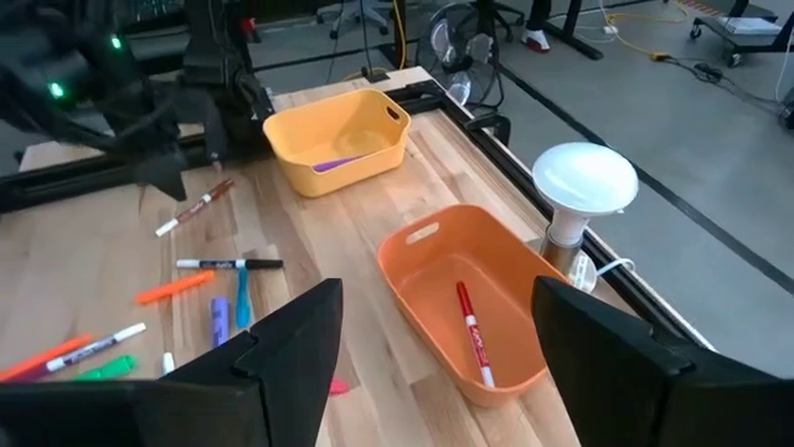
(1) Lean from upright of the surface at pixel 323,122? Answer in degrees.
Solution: About 4°
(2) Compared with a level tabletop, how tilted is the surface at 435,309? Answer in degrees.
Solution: About 1°
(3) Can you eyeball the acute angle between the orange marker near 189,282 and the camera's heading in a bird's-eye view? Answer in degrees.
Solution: About 66°
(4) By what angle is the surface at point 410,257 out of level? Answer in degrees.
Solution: About 83°
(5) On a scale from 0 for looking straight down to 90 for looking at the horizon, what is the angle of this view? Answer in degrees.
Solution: About 45°
